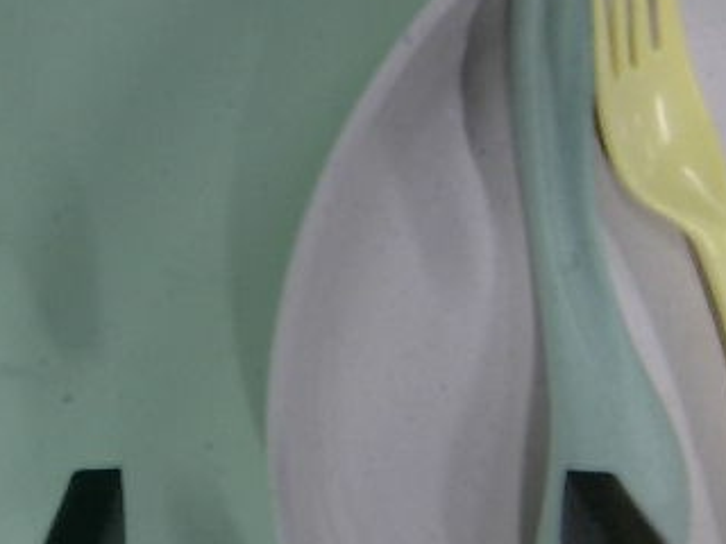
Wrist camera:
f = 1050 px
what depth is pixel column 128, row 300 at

17.3 cm

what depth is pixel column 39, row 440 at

17.1 cm

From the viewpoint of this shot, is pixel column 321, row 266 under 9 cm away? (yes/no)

no

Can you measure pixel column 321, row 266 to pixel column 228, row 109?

3.1 cm

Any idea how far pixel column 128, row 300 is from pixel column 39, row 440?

2.7 cm

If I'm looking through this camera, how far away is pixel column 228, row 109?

17.4 cm

